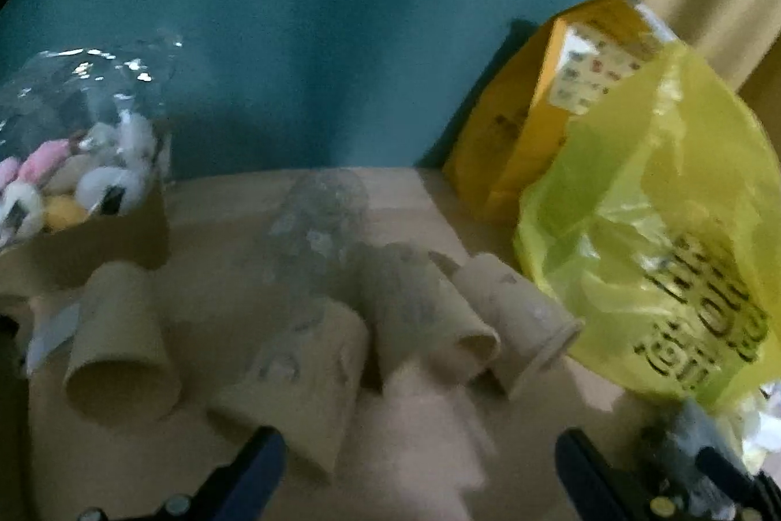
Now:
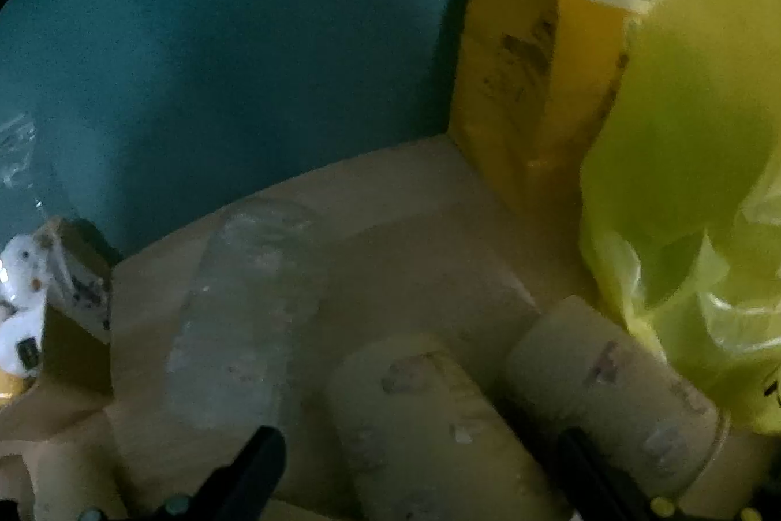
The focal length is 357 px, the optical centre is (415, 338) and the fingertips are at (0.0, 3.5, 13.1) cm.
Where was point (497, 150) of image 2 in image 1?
[473, 182]
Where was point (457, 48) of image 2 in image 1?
[467, 116]
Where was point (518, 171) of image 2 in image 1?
[483, 196]
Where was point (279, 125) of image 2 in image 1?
[345, 131]
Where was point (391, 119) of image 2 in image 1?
[411, 150]
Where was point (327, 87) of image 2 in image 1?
[384, 118]
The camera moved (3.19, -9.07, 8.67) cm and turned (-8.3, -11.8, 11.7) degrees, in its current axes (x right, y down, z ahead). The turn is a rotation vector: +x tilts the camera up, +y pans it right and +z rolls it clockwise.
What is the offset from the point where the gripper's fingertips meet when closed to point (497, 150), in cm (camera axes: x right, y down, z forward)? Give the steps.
Match in image 1: (473, 182)
Lens distortion: large, but it mostly cancels out here
Corrected for the turn = (473, 182) rotated by (8.3, 11.8, -11.7) degrees = (516, 88)
Shift in y = 88 - 150 = -62 px
Pixels from centre = 88 - 338 = -250 px
Depth = (focal length · move down - pixels from centre · move ahead) / shift = (357 · (-9.07) - (-250) · 8.67) / (-62) = (-3237.99 - (-2167.5)) / (-62) = -1070.49 / (-62) = 17.3 cm
Right of the camera ≈ 4.5 cm
Down from the camera ≈ -10.3 cm
Offset = (right, down, depth) - fingertips = (4.5, -10.3, 17.3) - (0.0, 3.5, 13.1) = (4.5, -13.8, 4.2) cm
Between the fingers? no
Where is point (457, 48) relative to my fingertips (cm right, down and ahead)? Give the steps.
Match in image 1: (467, 116)
Lens distortion: too large to triangulate
Estimated depth ≈ 15.1 cm
Right of the camera ≈ 2.4 cm
Down from the camera ≈ -16.4 cm
Offset = (right, down, depth) - fingertips = (2.4, -16.4, 15.1) - (0.0, 3.5, 13.1) = (2.4, -19.9, 2.0) cm
Between the fingers? no
